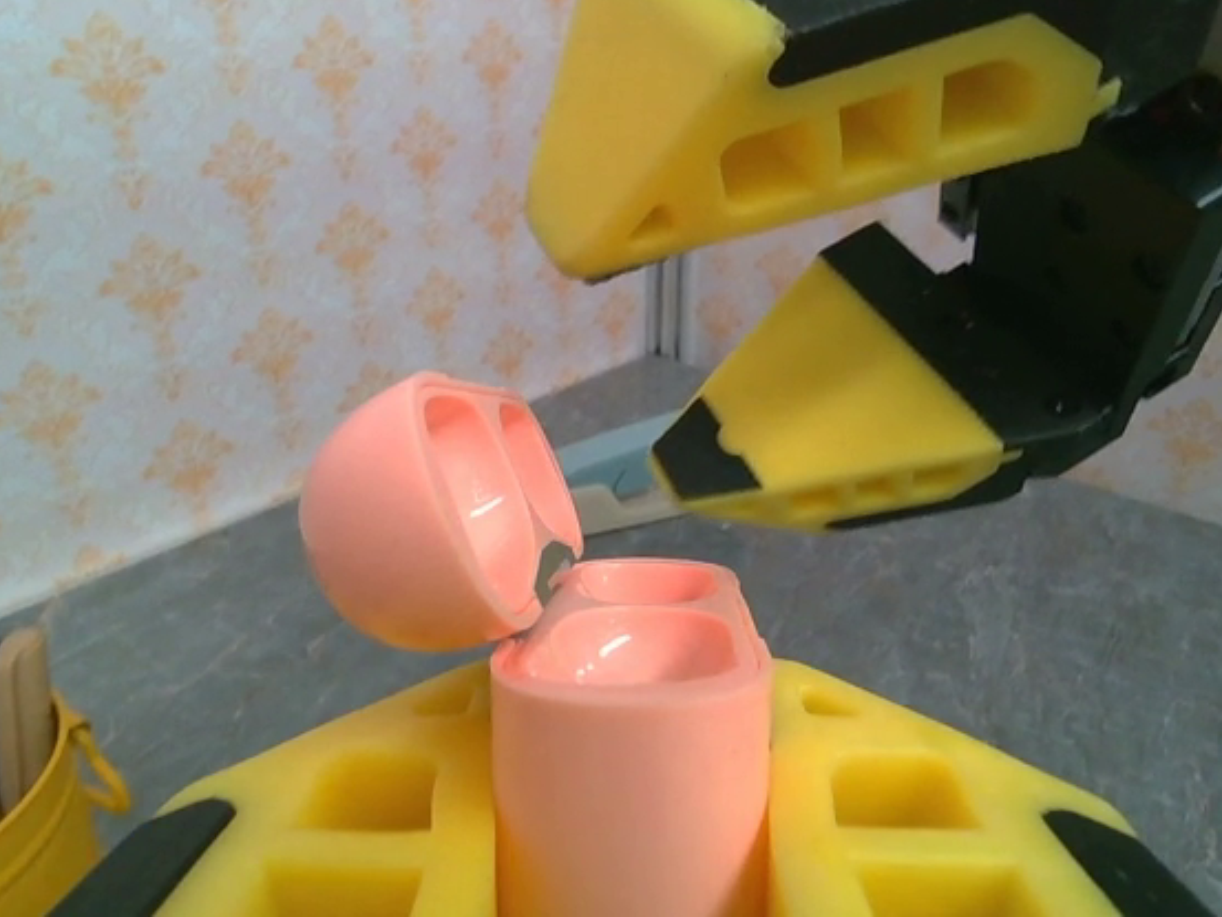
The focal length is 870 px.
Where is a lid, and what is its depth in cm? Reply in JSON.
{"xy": [425, 509], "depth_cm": 5.8}
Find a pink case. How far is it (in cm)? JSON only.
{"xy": [624, 741], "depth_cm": 5.5}
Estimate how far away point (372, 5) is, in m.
0.602
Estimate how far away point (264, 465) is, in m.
0.624
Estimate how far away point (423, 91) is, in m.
0.650
